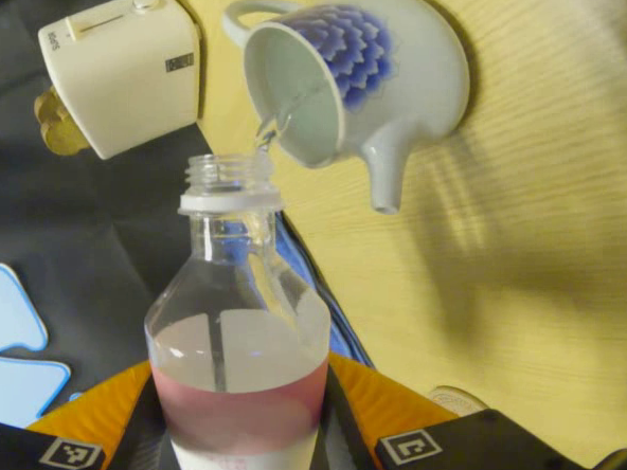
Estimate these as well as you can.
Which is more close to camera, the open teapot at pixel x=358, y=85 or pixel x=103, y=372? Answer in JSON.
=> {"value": "open teapot at pixel x=358, y=85"}
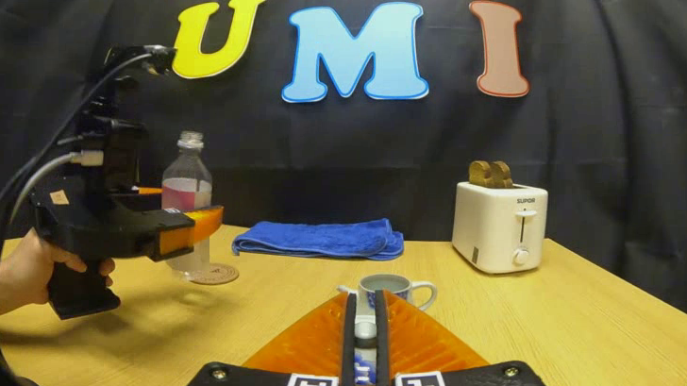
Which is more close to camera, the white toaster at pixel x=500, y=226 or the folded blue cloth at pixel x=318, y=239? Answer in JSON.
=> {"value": "white toaster"}
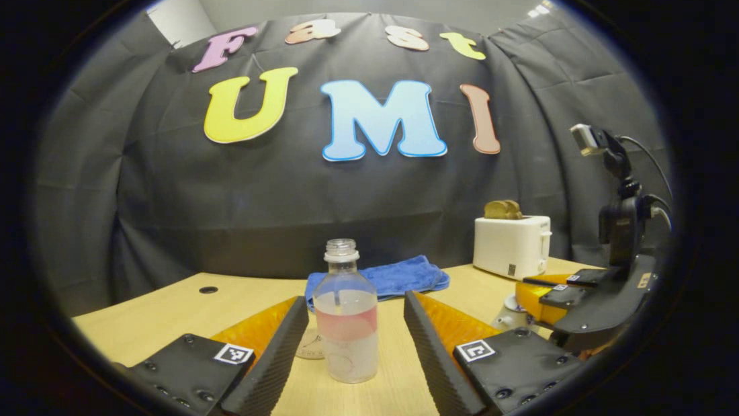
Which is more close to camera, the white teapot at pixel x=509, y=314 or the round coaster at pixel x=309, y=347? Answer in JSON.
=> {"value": "white teapot"}
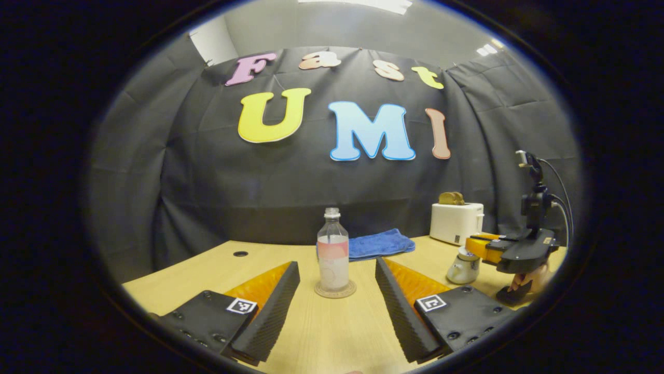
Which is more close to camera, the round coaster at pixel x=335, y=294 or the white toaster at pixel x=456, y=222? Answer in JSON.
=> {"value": "round coaster"}
